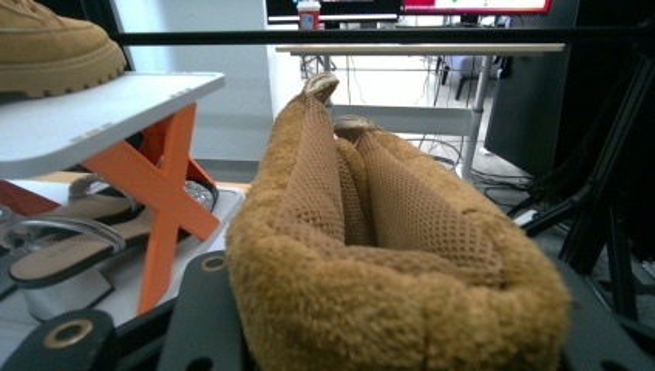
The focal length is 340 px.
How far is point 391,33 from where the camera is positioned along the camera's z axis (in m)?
0.952

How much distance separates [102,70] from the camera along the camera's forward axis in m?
0.378

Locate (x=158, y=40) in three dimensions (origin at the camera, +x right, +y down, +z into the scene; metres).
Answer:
(-0.571, -0.488, 1.130)

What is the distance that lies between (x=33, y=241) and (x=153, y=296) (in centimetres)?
14.4

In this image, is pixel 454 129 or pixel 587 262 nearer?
pixel 587 262

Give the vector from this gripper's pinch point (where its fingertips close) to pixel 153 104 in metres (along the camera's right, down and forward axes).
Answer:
(-0.154, -0.074, 0.168)

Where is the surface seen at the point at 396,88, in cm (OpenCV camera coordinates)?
(38.6, -53.3, 186.3)

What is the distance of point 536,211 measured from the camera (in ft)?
4.795

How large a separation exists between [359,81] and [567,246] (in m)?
1.249

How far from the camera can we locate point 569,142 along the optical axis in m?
1.276

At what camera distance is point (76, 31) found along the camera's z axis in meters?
0.356

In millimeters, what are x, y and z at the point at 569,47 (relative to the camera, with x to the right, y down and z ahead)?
(815, -463, 1120)

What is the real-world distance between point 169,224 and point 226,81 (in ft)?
5.148

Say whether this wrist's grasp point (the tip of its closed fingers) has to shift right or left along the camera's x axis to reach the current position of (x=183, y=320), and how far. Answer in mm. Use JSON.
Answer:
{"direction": "left", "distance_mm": 37}

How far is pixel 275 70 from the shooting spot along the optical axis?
175.3 centimetres

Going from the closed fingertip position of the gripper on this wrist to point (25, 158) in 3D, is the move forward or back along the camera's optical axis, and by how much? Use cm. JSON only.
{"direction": "forward", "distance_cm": 7.6}

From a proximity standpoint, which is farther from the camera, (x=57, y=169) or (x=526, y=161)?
(x=526, y=161)

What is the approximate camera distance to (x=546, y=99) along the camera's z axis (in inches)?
52.92

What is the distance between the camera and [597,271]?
3.846ft

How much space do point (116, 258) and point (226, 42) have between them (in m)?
0.898

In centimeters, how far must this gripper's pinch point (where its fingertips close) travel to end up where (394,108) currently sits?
169.4

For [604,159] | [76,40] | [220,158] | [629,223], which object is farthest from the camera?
[220,158]

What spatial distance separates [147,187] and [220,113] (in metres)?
1.655

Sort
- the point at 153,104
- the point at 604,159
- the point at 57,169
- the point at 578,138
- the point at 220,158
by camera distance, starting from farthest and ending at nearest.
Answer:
1. the point at 220,158
2. the point at 578,138
3. the point at 604,159
4. the point at 153,104
5. the point at 57,169

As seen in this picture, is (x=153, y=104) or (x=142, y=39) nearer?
(x=153, y=104)

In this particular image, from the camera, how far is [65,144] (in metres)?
0.206

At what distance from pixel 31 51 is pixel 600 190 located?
1.339m
